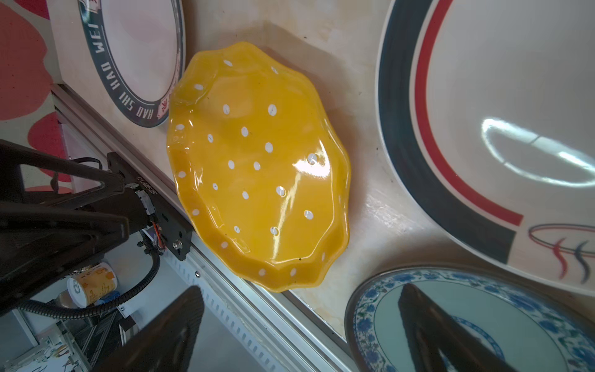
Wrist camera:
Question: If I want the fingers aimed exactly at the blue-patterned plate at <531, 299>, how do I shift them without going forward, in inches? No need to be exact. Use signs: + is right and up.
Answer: (5, -1)

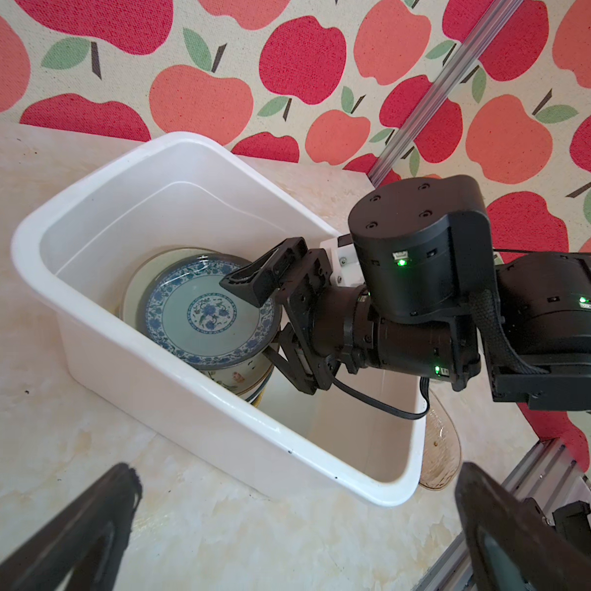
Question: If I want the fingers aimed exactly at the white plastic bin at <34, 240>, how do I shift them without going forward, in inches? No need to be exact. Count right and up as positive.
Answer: (-6, 1)

